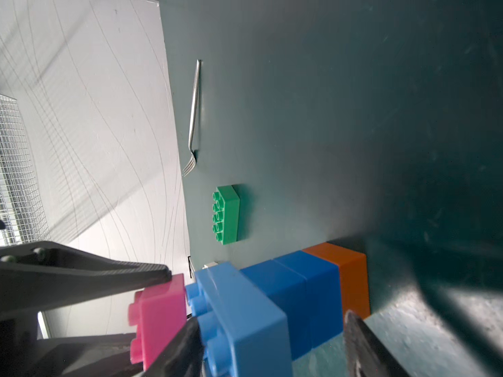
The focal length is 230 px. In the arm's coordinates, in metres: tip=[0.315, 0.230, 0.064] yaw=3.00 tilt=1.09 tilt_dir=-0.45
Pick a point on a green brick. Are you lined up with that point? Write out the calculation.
Green brick: at (225, 197)
Where the gripper would land if lowered straight down: (299, 318)
Gap right in the image ≈ -0.181 m
Gap up in the image ≈ 0.021 m
Image right, in the arm's axes = (cos(yaw), sin(yaw)) = (cos(3.00), sin(3.00)) = (-0.990, 0.141)
Image up, in the arm's axes = (-sin(yaw), cos(yaw)) = (-0.141, -0.990)
Move = gap right × image right + gap up × image up = -0.181 × (-0.990, 0.141) + 0.021 × (-0.141, -0.990) = (0.176, -0.046) m
Target = tip + move = (0.315, 0.230) + (0.176, -0.046) = (0.491, 0.184) m
Length of the move = √(0.176² + (-0.046)²) = 0.182 m
Lined up (within 0.02 m)? 0.182 ≥ 0.02, so no
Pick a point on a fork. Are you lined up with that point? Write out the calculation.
Fork: at (191, 128)
Where the gripper would land if lowered straight down: (299, 318)
Gap right in the image ≈ -0.393 m
Gap up in the image ≈ 0.112 m
Image right, in the arm's axes = (cos(yaw), sin(yaw)) = (cos(3.00), sin(3.00)) = (-0.990, 0.141)
Image up, in the arm's axes = (-sin(yaw), cos(yaw)) = (-0.141, -0.990)
Move = gap right × image right + gap up × image up = -0.393 × (-0.990, 0.141) + 0.112 × (-0.141, -0.990) = (0.373, -0.166) m
Target = tip + move = (0.315, 0.230) + (0.373, -0.166) = (0.688, 0.064) m
Length of the move = √(0.373² + (-0.166)²) = 0.408 m
Lined up (within 0.02 m)? 0.408 ≥ 0.02, so no
